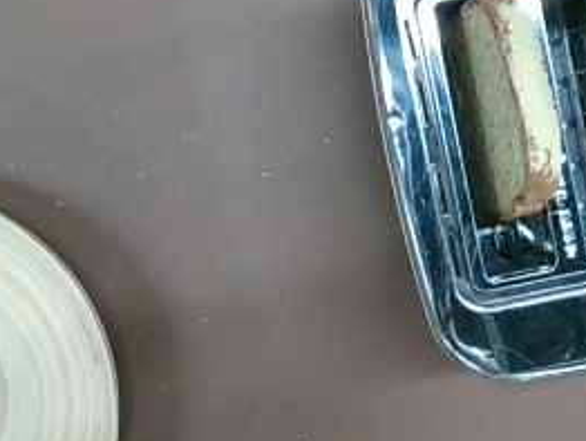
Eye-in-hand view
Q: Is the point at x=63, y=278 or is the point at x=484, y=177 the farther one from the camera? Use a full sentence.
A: Of the point at x=63, y=278 and the point at x=484, y=177, the one farther from the camera is the point at x=63, y=278.
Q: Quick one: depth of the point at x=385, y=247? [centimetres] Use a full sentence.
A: The estimated depth of the point at x=385, y=247 from the camera is 59.7 centimeters.
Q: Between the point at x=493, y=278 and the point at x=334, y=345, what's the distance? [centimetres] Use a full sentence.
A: The 3D distance between the point at x=493, y=278 and the point at x=334, y=345 comes to 21.3 centimeters.
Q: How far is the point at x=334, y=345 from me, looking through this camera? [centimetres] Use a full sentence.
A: Seen from the camera, the point at x=334, y=345 lies at a depth of 60.8 centimeters.
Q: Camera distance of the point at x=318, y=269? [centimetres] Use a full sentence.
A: Along the camera's viewing axis, the point at x=318, y=269 is 60.4 centimeters out.
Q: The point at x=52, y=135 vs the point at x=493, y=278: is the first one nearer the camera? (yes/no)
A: no
